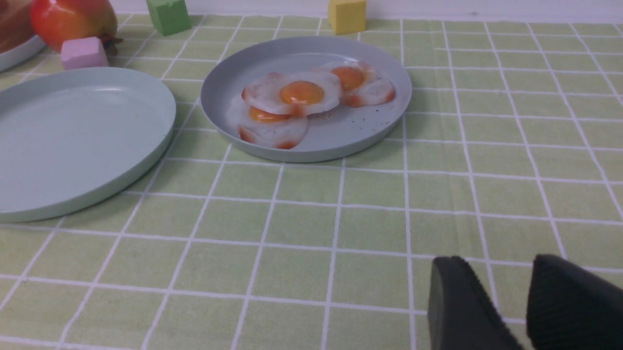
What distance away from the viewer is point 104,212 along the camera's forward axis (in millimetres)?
315

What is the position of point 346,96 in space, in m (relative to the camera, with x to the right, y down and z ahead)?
(0.023, -0.078, 0.395)

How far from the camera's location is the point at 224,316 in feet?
0.831

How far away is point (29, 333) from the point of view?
0.249 meters

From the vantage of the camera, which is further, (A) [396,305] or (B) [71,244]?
(B) [71,244]

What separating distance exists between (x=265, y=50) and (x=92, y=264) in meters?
0.268

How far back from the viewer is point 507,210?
0.306 meters

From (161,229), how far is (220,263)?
0.054 meters

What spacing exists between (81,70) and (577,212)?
1.432ft

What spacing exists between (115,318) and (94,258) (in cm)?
5.1

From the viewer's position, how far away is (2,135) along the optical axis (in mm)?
379

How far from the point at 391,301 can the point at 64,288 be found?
7.76 inches

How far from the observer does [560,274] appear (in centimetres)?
10.2

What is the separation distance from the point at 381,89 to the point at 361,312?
0.727 feet

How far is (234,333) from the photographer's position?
24.6 centimetres

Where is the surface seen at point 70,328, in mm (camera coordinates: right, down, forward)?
(-142, 82, 251)

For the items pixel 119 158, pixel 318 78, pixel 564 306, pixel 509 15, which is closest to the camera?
pixel 564 306

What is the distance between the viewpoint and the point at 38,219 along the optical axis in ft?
0.994

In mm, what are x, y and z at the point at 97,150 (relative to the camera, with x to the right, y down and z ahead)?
(-182, -27, 362)

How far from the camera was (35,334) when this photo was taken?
248 millimetres

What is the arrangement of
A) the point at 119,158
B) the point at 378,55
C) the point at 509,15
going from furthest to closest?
1. the point at 509,15
2. the point at 378,55
3. the point at 119,158

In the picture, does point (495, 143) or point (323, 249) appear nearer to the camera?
point (323, 249)

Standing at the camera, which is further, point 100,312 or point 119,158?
point 119,158
